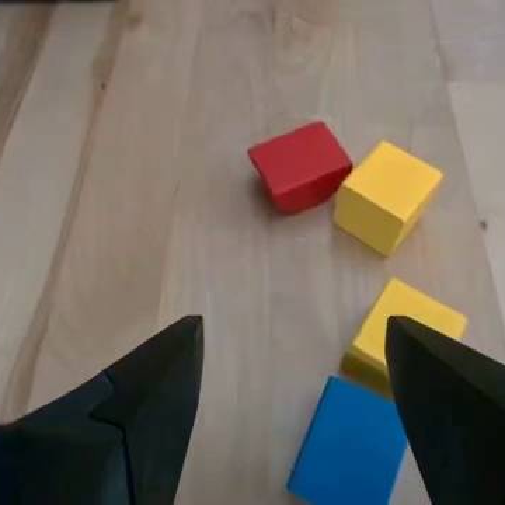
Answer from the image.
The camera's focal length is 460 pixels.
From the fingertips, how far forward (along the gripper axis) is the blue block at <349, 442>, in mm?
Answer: 17 mm
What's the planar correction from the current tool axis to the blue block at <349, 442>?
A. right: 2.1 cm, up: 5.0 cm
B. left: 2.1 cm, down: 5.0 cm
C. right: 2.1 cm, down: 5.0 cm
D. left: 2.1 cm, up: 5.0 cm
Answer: C
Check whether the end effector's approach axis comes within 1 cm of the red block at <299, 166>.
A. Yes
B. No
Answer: B
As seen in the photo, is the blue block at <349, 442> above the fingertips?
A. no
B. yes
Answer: A
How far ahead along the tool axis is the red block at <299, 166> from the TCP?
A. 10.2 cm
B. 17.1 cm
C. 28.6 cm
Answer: A
